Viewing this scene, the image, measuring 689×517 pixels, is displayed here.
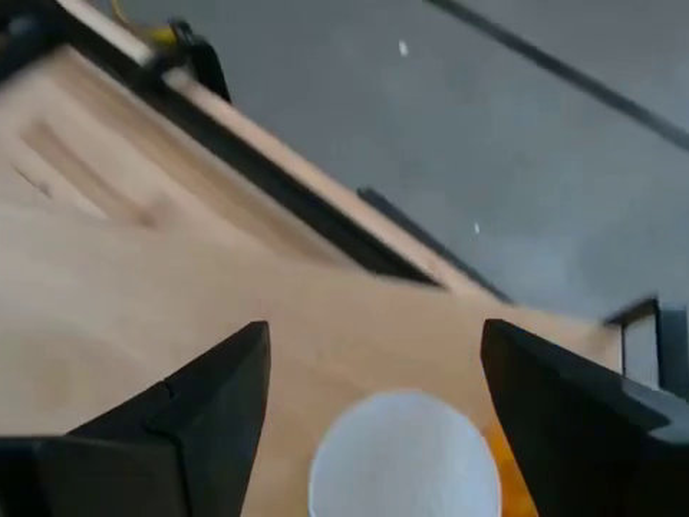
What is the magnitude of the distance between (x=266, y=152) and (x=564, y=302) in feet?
3.594

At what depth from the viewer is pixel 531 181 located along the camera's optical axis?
1375 mm

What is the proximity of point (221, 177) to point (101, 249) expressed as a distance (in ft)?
0.618

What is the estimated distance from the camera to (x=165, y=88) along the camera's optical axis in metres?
0.385

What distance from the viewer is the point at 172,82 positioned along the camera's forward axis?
390 millimetres

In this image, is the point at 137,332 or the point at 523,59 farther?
the point at 523,59

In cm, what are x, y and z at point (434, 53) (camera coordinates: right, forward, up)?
(30.1, 156.0, 68.7)

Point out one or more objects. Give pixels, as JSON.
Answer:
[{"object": "white cap", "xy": [402, 453]}]

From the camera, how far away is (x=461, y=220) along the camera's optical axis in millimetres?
1305

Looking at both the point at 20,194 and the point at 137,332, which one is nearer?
the point at 137,332

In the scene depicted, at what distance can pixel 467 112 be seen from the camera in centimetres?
146.4

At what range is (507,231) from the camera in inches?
51.22

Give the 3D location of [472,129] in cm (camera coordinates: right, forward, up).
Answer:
(39.6, 143.7, 39.6)

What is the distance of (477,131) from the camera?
1.435m

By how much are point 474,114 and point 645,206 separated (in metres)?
0.571

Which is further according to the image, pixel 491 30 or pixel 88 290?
pixel 491 30

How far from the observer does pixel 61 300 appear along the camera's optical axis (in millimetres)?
179
